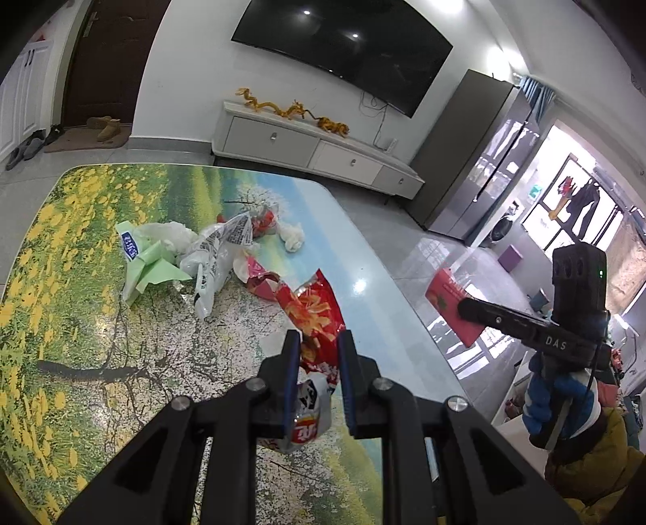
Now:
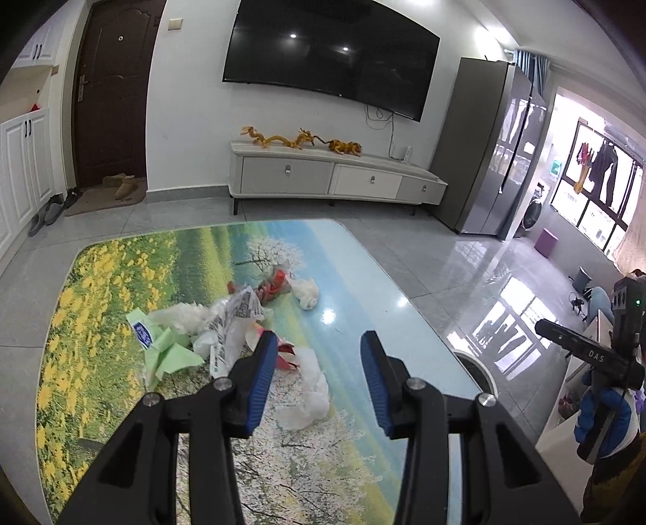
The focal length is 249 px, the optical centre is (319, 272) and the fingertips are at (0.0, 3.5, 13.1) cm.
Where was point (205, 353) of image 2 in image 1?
[192, 271]
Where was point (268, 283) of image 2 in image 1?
[258, 220]
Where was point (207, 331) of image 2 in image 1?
[196, 251]
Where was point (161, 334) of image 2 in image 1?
[149, 246]
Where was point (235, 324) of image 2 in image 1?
[224, 248]
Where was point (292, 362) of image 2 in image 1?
[276, 293]
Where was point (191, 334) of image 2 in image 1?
[178, 254]
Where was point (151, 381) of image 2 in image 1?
[130, 294]
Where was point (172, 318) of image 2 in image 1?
[163, 233]
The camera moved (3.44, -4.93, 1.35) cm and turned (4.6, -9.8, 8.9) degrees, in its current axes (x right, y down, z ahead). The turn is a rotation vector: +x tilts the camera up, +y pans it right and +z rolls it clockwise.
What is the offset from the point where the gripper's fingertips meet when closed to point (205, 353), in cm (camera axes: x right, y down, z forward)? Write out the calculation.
Match in image 1: (192, 271)
Lens distortion: too large to triangulate
Depth ≈ 23.9 cm
Right of the camera ≈ -12.3 cm
Down from the camera ≈ 8.8 cm
From the fingertips = (right, down, depth) − fingertips = (-12.3, 8.8, 23.9) − (0.0, 3.5, 13.1) = (-12.3, 5.3, 10.8) cm
Would closing now pinch that exact spot? no
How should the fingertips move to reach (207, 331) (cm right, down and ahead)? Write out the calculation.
Match in image 1: (196, 251)
Lens distortion: too large to triangulate
Depth ≈ 24.5 cm
Right of the camera ≈ -12.2 cm
Down from the camera ≈ 6.5 cm
From the fingertips = (right, down, depth) − fingertips = (-12.2, 6.5, 24.5) − (0.0, 3.5, 13.1) = (-12.2, 3.0, 11.4) cm
Would closing now pinch that exact spot? no
